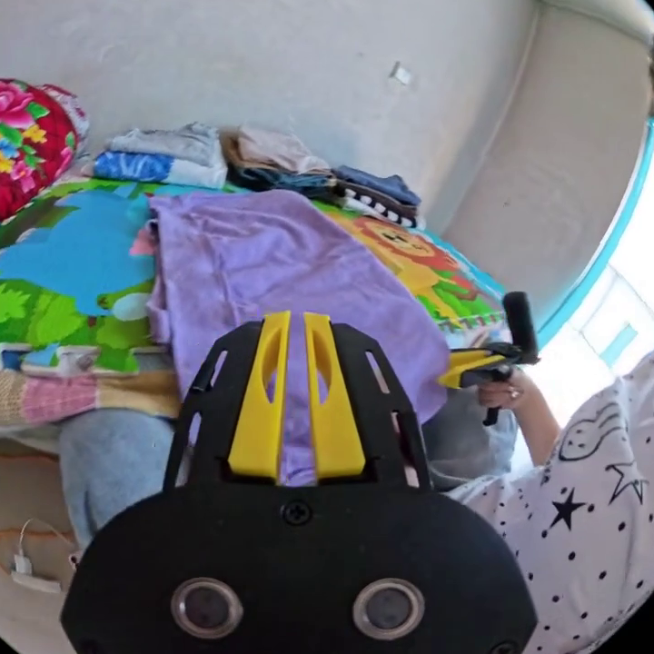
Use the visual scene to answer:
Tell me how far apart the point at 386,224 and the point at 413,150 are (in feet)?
3.036

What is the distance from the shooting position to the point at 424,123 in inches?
54.50

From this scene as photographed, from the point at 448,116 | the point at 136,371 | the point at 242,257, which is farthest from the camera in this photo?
the point at 448,116

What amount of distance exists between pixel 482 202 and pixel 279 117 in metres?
1.903

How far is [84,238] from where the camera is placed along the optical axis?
323mm

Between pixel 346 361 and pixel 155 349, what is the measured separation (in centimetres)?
28.1

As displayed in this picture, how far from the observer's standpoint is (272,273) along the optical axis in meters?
0.437

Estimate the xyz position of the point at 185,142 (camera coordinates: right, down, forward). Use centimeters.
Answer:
(-51.5, -68.7, 70.2)

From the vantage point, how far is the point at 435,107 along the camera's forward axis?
1.308m

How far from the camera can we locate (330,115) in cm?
113.1

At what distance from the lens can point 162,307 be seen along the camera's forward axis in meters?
0.294

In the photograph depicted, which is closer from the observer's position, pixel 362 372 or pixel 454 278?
pixel 362 372

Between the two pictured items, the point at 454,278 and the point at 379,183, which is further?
the point at 379,183

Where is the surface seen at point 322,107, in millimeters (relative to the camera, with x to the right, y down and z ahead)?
(1, -1187, 1079)

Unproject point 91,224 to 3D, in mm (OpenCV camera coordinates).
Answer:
(-487, -207, 359)

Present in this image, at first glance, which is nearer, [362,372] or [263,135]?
[362,372]

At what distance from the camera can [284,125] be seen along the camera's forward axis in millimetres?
1077

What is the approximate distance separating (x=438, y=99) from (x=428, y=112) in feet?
0.469

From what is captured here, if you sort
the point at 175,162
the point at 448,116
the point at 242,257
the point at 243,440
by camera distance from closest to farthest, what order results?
the point at 243,440
the point at 242,257
the point at 175,162
the point at 448,116

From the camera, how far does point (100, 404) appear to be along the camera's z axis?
0.631ft

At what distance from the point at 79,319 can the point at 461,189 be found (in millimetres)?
2705

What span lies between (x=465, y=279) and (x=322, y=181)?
0.710m

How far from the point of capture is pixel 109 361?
0.226 metres
